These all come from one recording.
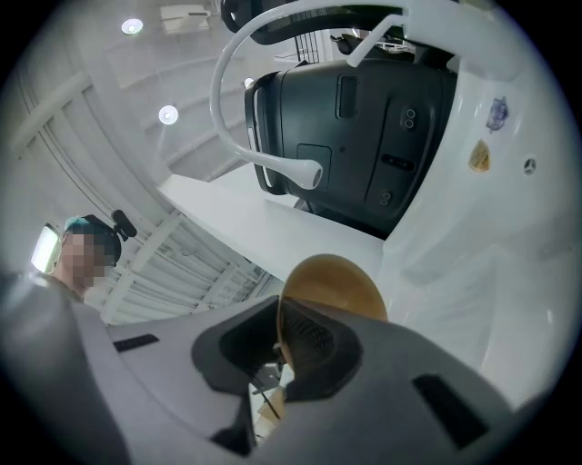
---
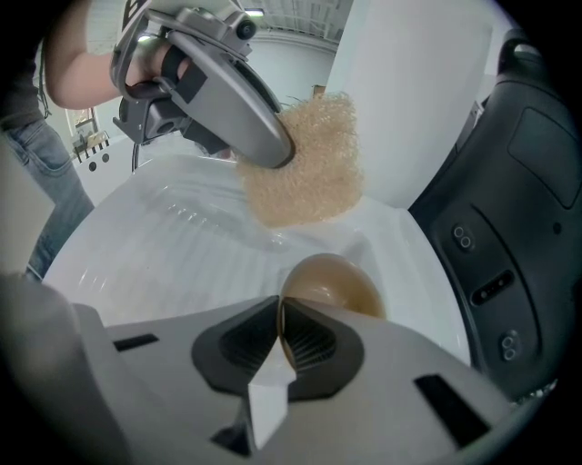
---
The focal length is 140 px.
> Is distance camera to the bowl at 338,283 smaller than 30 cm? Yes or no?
yes
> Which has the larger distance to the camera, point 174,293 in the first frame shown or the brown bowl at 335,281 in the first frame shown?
point 174,293 in the first frame shown
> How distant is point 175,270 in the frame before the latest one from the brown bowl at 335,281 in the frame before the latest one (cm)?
about 253.2 cm
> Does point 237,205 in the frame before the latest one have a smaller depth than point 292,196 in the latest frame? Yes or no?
no
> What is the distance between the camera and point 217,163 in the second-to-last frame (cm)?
about 398.6 cm
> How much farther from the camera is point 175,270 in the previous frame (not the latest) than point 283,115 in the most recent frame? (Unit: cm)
172.2 cm
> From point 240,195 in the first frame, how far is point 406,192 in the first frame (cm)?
about 67.1 cm
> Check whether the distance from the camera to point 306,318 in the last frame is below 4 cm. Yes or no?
no
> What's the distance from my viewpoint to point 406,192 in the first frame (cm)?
about 30.8 cm
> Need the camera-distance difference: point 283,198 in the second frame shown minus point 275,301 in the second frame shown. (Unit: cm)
about 2.8 cm
